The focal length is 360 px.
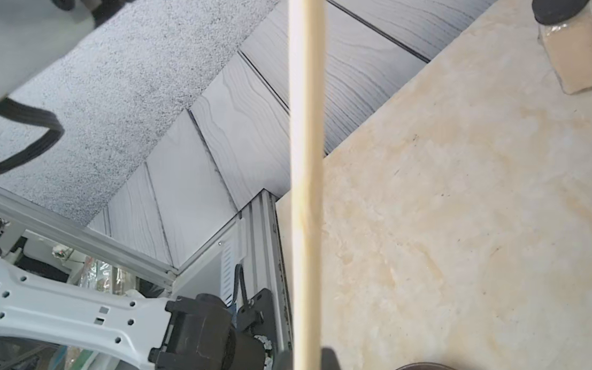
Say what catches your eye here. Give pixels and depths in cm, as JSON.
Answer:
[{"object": "spice jar", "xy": [570, 39], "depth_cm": 30.4}]

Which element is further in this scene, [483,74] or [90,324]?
[483,74]

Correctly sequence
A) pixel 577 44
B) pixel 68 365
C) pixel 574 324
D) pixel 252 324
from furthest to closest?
pixel 68 365
pixel 252 324
pixel 577 44
pixel 574 324

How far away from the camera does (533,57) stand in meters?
0.406

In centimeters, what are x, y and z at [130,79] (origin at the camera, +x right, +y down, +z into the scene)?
(-24.5, -14.7, 53.2)

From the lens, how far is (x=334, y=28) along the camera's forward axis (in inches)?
20.86

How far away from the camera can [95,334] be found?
37.4cm

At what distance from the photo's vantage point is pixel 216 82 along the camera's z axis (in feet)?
1.823

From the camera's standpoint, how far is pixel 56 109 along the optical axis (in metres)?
0.545

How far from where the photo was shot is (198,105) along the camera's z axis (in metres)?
0.575

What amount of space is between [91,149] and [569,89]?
0.661 meters

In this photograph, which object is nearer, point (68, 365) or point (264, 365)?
point (264, 365)

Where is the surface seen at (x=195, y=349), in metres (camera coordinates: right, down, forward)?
(-0.104, 0.159, 0.396)

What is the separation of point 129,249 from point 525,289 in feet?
2.210

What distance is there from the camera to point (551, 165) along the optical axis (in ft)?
1.116

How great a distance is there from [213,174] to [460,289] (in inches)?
17.82

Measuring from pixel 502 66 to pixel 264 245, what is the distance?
419 millimetres

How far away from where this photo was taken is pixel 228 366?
430 mm
